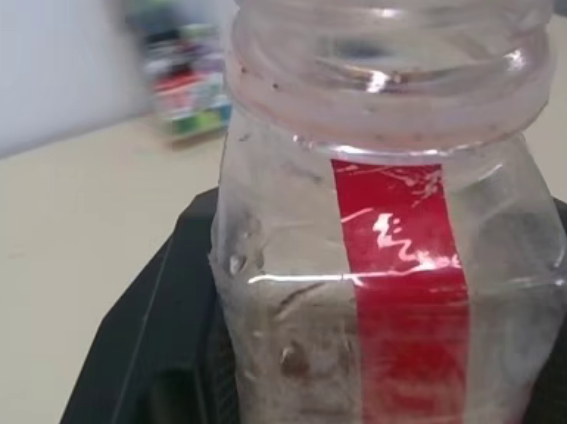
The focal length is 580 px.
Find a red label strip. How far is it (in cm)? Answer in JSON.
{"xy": [413, 311], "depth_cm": 5.9}
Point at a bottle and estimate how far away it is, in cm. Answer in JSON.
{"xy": [391, 259], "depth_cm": 6.0}
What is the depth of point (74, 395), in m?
0.058
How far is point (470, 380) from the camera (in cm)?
6.3
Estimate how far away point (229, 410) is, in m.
0.065
